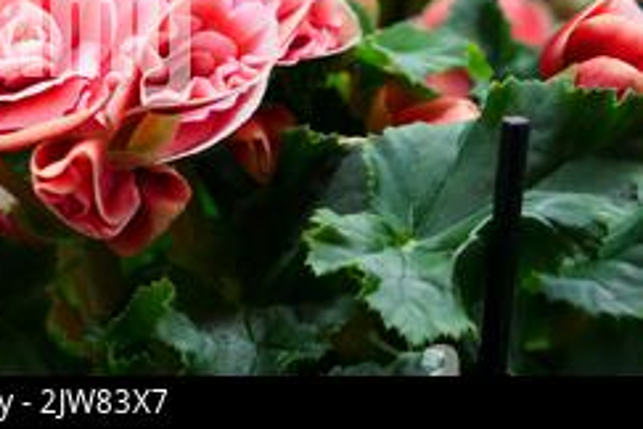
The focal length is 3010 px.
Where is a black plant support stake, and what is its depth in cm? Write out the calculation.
Location: (504, 247)
Edges: (490, 374), (517, 117)
Size in the image = √((517 - 490)² + (374 - 117)²) = 258 px
Physical size ≈ 5.5 cm
Distance = focal length · physical size / size in the image = 3010 · 5.5 / 258 = 64.2 cm
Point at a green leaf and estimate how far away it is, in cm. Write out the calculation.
Location: (213, 340)
Edges: (96, 334), (326, 340)
Size in the image = √((326 - 96)² + (340 - 334)²) = 230 px
Physical size ≈ 5.1 cm
Distance = focal length · physical size / size in the image = 3010 · 5.1 / 230 = 66.7 cm
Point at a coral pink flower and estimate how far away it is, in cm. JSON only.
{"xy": [14, 38], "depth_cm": 65.1}
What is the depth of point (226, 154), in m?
0.707
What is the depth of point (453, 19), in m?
0.755
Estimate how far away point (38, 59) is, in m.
0.644
